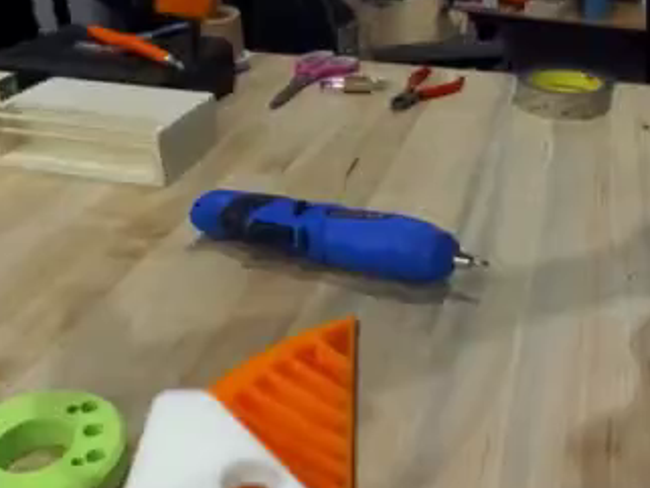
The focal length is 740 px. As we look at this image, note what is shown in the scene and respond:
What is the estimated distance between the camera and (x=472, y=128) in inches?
30.65

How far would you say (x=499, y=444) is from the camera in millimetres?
384

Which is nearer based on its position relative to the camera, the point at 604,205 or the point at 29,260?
the point at 29,260

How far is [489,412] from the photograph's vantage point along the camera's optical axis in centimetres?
40.6

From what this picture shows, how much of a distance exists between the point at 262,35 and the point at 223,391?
57.60 inches

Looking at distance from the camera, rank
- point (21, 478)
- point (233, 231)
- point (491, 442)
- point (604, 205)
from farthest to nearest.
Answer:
point (604, 205) > point (233, 231) > point (491, 442) > point (21, 478)

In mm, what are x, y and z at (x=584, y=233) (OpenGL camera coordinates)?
(205, 8, -580)

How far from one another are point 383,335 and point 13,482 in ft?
0.754

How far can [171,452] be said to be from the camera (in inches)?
5.61

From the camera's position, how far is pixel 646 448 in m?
0.379

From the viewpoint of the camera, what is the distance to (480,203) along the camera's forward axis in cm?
62.9

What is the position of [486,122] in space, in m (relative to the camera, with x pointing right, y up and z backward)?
(0.174, 0.130, -0.796)

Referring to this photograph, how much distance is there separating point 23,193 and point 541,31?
5.440 feet

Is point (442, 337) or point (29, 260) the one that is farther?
point (29, 260)

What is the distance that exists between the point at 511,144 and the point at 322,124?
198 millimetres

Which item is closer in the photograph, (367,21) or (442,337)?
(442,337)

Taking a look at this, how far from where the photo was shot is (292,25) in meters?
1.559

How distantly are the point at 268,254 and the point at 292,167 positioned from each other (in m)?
0.162

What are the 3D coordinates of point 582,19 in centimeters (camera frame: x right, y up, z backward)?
(65.6, 57.0, -190.1)

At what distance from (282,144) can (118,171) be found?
0.165 meters

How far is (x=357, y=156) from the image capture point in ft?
2.359

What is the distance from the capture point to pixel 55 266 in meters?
0.549

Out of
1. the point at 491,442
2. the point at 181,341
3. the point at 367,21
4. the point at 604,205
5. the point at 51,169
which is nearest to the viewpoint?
the point at 491,442
